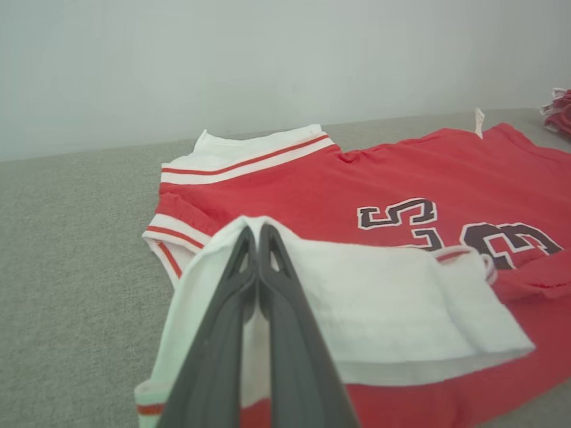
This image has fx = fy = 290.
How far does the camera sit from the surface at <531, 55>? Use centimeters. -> Roughly 65.5 cm.
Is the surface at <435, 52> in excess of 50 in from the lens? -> No.
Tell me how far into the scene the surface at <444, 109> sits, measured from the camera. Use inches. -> Roughly 25.9 in.
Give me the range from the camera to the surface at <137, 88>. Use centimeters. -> Roughly 41.0 cm.
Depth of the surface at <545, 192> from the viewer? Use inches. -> Roughly 10.8 in.
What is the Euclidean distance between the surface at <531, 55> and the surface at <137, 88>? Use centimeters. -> Roughly 79.2 cm.
